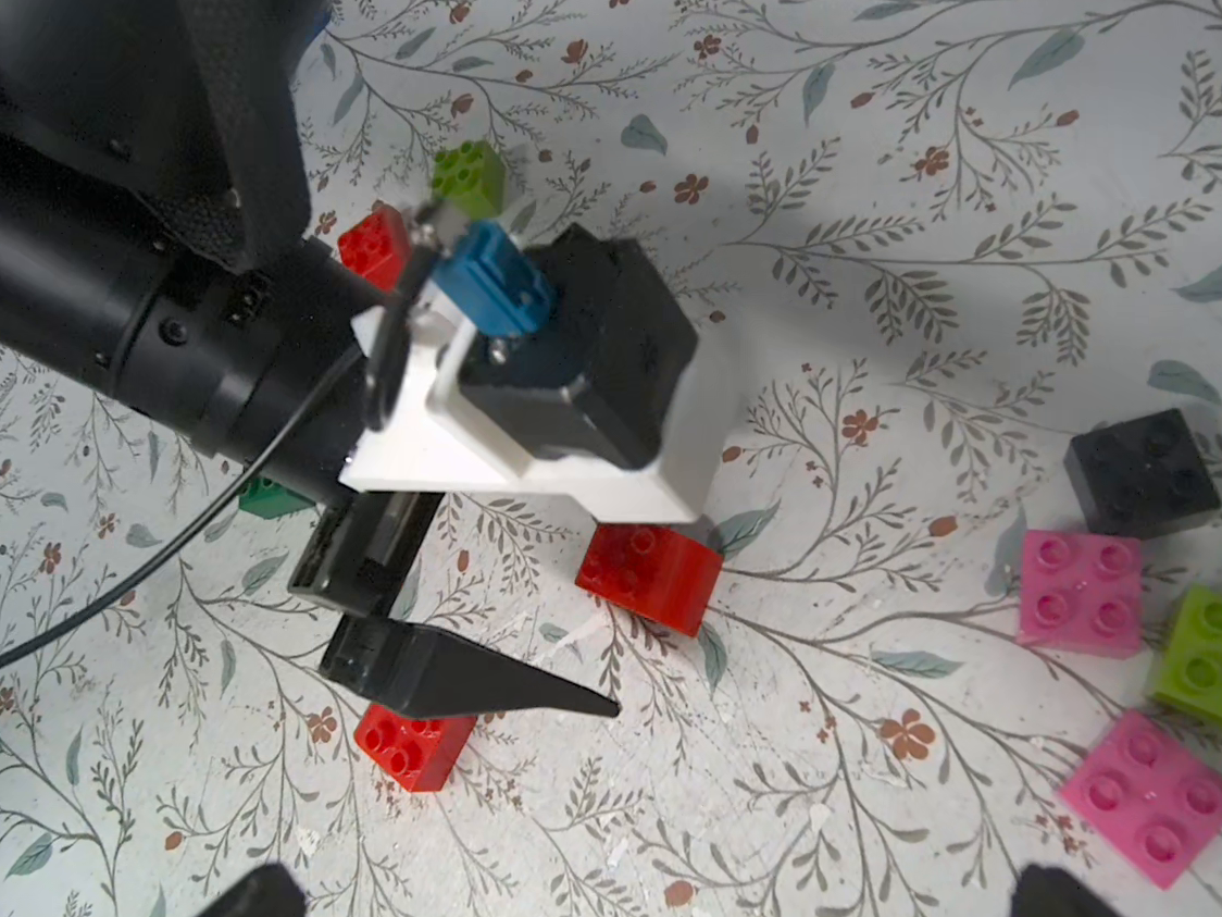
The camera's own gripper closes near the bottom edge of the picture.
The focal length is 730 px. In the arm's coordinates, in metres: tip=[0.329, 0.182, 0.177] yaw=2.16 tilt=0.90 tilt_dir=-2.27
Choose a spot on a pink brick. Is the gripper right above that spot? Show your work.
Pink brick: pixel (1149, 795)
Where the gripper would land: (836, 855)
Gap right in the image: about 0.088 m
Gap up in the image: about 0.017 m
Image right, in the arm's axes = (cos(yaw), sin(yaw)) = (cos(2.16), sin(2.16)) = (-0.556, 0.831)
Image up, in the arm's axes = (-sin(yaw), cos(yaw)) = (-0.831, -0.556)
Move = gap right * image right + gap up * image up = 0.088 * (-0.556, 0.831) + 0.017 * (-0.831, -0.556) = (-0.063, 0.064) m
New position = tip + move = (0.329, 0.182) + (-0.063, 0.064) = (0.266, 0.246) m
Length of the move = sqrt((-0.063)^2 + 0.064^2) = 0.090 m
Lined up (within 0.02 m)? 0.090 >= 0.02, so no
